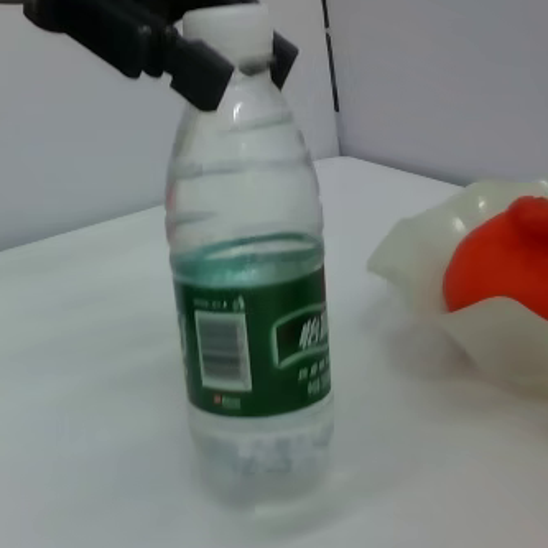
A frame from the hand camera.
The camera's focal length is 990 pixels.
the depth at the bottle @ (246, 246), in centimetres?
The bottle @ (246, 246) sits about 37.3 centimetres away.
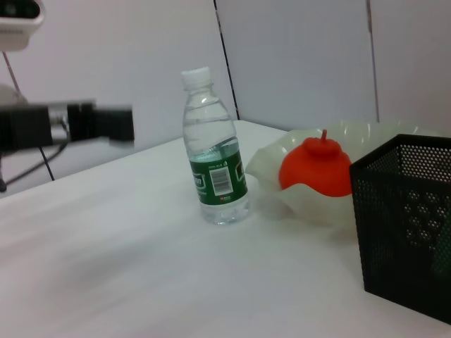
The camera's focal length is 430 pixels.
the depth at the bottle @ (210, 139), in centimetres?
The bottle @ (210, 139) sits about 46.3 centimetres away.
